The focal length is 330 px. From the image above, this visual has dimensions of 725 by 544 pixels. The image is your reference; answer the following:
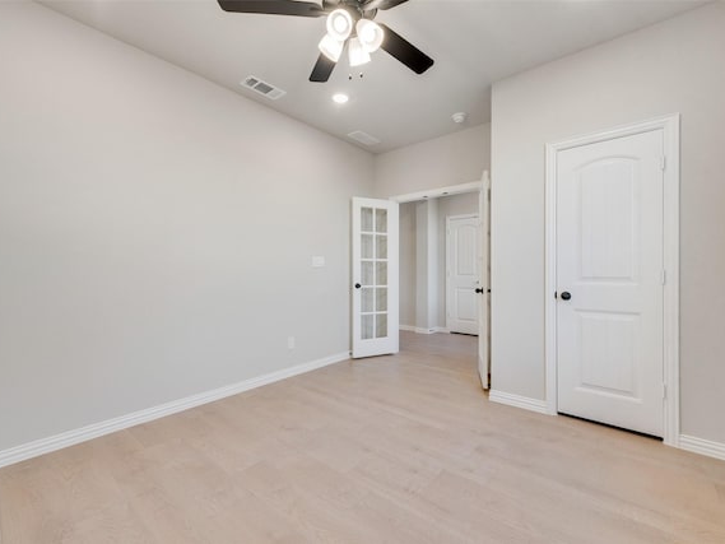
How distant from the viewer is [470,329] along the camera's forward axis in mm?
5818

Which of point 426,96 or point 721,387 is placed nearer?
point 721,387

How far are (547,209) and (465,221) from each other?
3504mm

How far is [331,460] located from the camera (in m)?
2.00

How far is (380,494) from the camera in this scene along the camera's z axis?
1.69 m

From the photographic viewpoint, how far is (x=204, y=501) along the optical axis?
1673 mm

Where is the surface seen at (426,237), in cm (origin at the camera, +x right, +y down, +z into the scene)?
(121, -65, 621)

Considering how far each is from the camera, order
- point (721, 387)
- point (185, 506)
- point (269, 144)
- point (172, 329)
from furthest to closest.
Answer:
point (269, 144) → point (172, 329) → point (721, 387) → point (185, 506)

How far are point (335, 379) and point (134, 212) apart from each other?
2.34 meters

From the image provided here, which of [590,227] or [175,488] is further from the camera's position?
[590,227]

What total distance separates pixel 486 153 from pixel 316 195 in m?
2.02

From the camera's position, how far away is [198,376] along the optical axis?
2.88 m

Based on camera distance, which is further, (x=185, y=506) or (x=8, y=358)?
(x=8, y=358)

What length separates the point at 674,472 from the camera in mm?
1833

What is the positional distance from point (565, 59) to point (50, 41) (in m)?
3.61

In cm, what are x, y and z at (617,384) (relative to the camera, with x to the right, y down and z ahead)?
(182, 80, 232)

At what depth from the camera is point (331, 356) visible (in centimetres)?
406

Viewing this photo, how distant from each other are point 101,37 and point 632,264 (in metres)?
4.07

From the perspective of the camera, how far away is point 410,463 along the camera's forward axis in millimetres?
1951

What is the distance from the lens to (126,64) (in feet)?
8.20

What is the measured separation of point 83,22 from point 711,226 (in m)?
4.31

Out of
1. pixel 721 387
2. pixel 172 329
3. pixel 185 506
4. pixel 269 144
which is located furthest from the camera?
pixel 269 144

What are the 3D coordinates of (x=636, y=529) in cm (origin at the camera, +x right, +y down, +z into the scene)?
(121, 114, 143)
